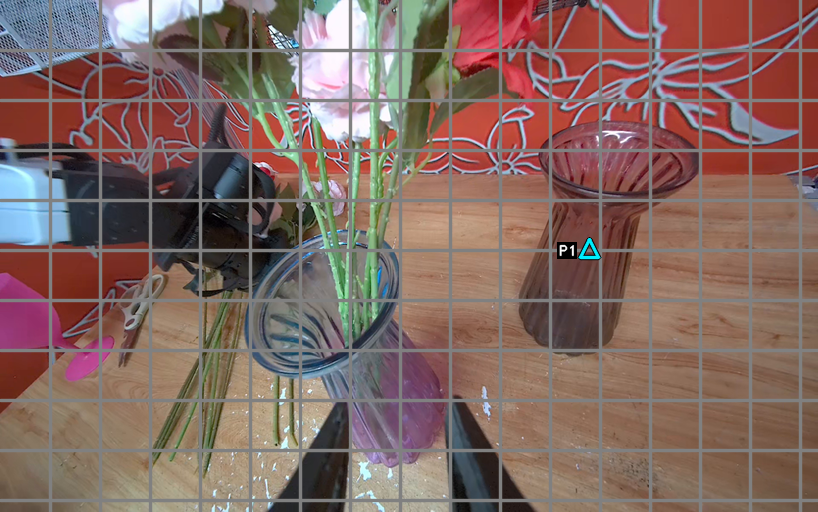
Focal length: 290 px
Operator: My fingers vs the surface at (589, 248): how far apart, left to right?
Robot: right 157 millimetres
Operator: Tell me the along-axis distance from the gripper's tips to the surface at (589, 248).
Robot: 154 millimetres
